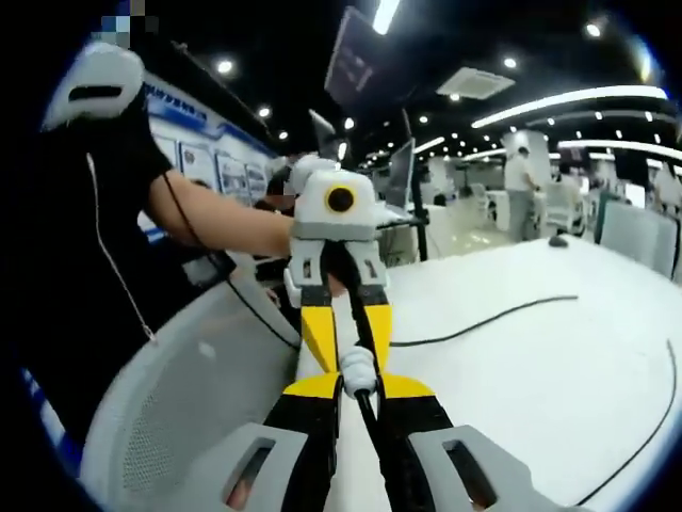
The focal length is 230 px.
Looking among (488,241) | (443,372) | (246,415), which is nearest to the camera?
(246,415)

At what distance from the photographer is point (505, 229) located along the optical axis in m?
3.609

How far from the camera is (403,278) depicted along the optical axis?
62.0cm

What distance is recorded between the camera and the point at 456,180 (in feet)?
16.551

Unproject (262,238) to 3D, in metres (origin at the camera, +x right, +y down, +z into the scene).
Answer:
(-0.123, -0.037, 0.303)

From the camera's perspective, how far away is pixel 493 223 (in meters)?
4.165

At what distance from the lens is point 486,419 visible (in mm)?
185

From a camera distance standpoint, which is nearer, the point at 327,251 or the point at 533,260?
the point at 327,251

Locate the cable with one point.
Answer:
(368, 412)

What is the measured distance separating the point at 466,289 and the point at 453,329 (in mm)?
172

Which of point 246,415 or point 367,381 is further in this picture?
point 246,415

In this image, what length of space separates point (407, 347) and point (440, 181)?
5.801 m

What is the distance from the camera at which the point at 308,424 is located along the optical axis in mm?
61

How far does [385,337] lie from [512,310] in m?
0.401

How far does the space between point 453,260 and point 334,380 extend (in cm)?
71.2

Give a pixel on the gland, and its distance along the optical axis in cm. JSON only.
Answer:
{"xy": [357, 371], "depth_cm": 10.8}

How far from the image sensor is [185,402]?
147 millimetres

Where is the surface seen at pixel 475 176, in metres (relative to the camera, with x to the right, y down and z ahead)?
(3.219, -2.238, 4.793)

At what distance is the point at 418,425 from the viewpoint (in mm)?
61
